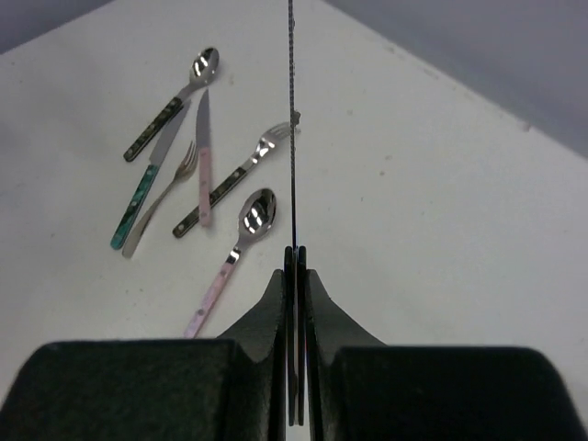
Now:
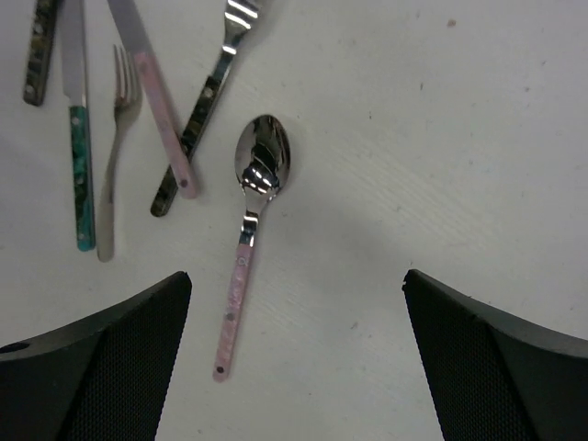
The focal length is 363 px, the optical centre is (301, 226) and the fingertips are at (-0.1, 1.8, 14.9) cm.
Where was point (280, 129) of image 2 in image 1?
[274, 198]
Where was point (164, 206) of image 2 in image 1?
[183, 230]
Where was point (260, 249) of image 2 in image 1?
[238, 272]
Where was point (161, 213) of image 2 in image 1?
[179, 235]
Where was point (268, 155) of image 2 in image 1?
[265, 203]
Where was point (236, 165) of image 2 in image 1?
[240, 214]
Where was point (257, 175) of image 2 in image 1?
[254, 214]
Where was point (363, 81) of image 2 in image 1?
[328, 190]
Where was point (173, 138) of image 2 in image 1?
[206, 191]
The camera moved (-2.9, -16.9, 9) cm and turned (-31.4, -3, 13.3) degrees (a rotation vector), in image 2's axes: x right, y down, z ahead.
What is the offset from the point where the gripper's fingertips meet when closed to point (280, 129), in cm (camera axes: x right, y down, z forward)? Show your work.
Match in image 1: (274, 198)
Lens distortion: small
Corrected for the turn = (274, 198) rotated by (31.4, 3, -13.3) degrees = (256, -26)
Disparity in y = -26 - 129 = -155 px
Pixels from centre = -26 - 226 = -252 px
Depth = (focal length × move down - pixels from centre × move ahead) / disparity = (363 × (-16.9) - (-252) × 9) / (-155) = (-6134.7 - (-2268)) / (-155) = -3866.7 / (-155) = 24.9 cm
Right of the camera = (x - centre x) × depth / focal length = (280 - 301) × 24.9 / 363 = -1.4 cm
Down from the camera = (y - centre y) × depth / focal length = (129 - 226) × 24.9 / 363 = -6.7 cm
Offset = (right, down, depth) - fingertips = (-1.4, -6.7, 24.9) - (-0.1, 1.8, 14.9) = (-1.3, -8.5, 10.0) cm
Between the fingers? no
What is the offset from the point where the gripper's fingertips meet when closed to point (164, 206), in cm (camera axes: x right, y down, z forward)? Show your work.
Match in image 1: (183, 230)
Lens distortion: small
Corrected for the turn = (183, 230) rotated by (31.4, 3, -13.3) degrees = (169, 45)
Disparity in y = 45 - 206 = -161 px
Pixels from centre = 45 - 226 = -181 px
Depth = (focal length × move down - pixels from centre × move ahead) / disparity = (363 × (-16.9) - (-181) × 9) / (-161) = (-6134.7 - (-1629)) / (-161) = -4505.7 / (-161) = 28.0 cm
Right of the camera = (x - centre x) × depth / focal length = (164 - 301) × 28.0 / 363 = -10.6 cm
Down from the camera = (y - centre y) × depth / focal length = (206 - 226) × 28.0 / 363 = -1.5 cm
Offset = (right, down, depth) - fingertips = (-10.6, -1.5, 28.0) - (-0.1, 1.8, 14.9) = (-10.5, -3.3, 13.1) cm
Between the fingers? no
